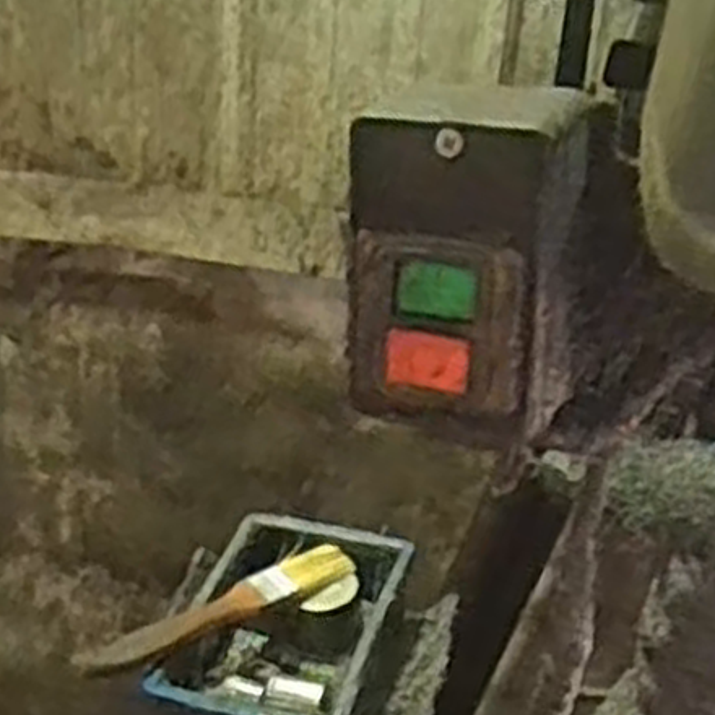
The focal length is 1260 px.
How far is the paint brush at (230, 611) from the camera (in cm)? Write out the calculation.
Edge pixels: (75, 666), (350, 556)
True size across the line of sight ≈ 14.8 cm
Size in the image = √((350 − 75)² + (666 − 556)²) = 296 px
Depth = focal length × true size / size in the image = 1260 × 14.8 / 296 = 63.0 cm
